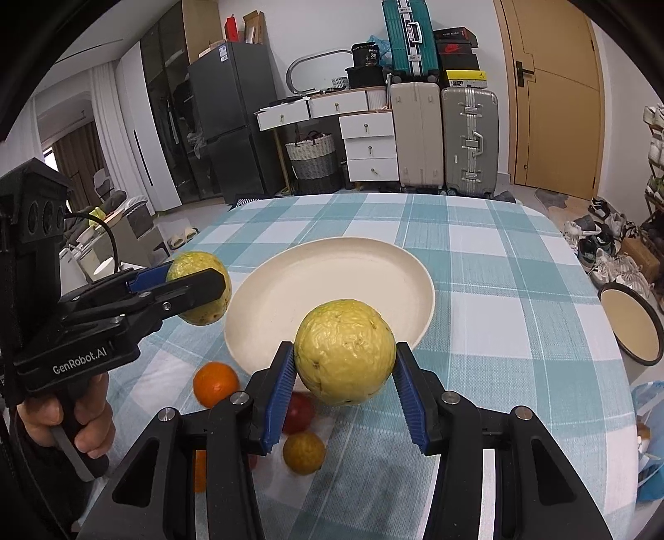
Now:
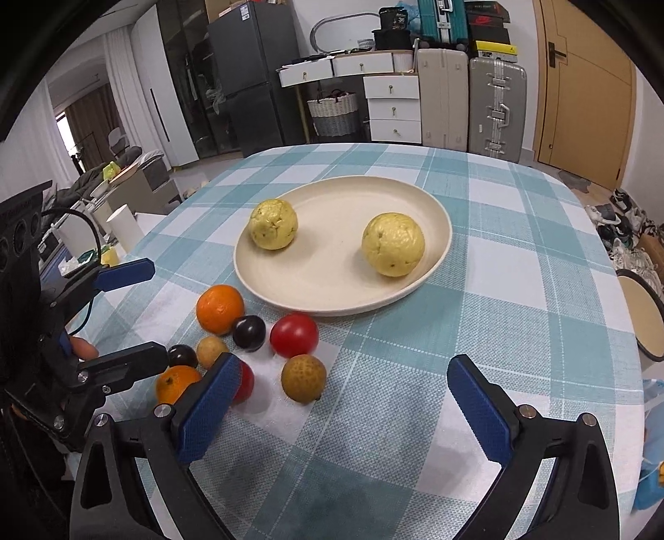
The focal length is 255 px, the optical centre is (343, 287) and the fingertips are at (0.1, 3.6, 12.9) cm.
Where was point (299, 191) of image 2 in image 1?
[282, 256]
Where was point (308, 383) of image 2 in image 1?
[309, 460]
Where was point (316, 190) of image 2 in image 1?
[299, 254]
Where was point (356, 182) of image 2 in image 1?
[337, 244]
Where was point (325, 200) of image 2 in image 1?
[310, 264]
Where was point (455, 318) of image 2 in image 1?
[443, 381]
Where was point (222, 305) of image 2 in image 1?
[218, 384]
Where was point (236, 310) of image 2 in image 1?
[232, 387]
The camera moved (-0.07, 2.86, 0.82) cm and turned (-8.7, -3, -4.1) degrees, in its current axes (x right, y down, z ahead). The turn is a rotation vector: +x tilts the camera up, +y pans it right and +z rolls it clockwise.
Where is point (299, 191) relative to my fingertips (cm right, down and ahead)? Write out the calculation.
Match in image 1: (282, 256)
Lens distortion: too large to triangulate
Estimated depth ~ 29.9 cm
Right of the camera ~ -5.6 cm
Down from the camera ~ -12.0 cm
Offset = (right, down, depth) - fingertips = (-5.6, -12.0, 29.9) - (0.1, 3.6, 12.9) = (-5.7, -15.6, 17.0) cm
Between the fingers? no
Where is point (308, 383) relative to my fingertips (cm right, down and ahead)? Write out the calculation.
Match in image 1: (309, 460)
Lens distortion: too large to triangulate
Estimated depth ~ 13.7 cm
Right of the camera ~ -2.0 cm
Down from the camera ~ 5.5 cm
Offset = (right, down, depth) - fingertips = (-2.0, 5.5, 13.7) - (0.1, 3.6, 12.9) = (-2.1, 1.9, 0.8) cm
Between the fingers? no
